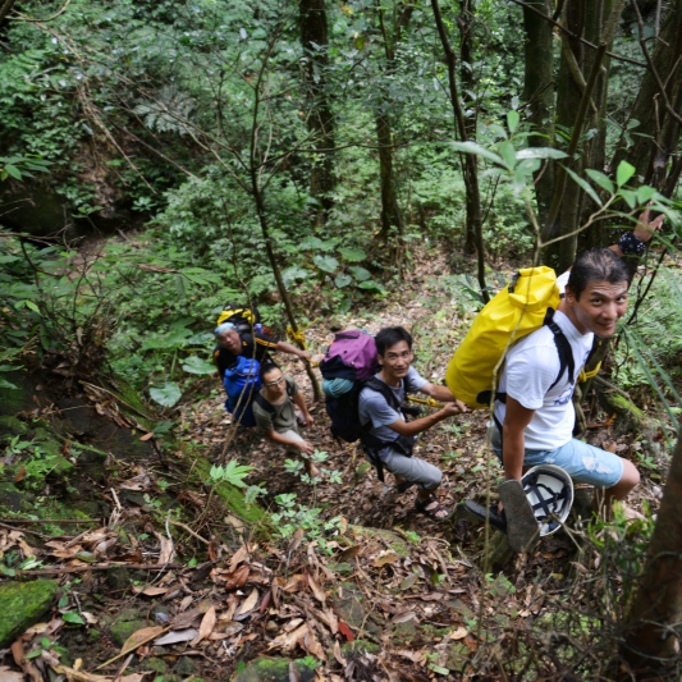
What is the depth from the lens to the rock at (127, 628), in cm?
246.5
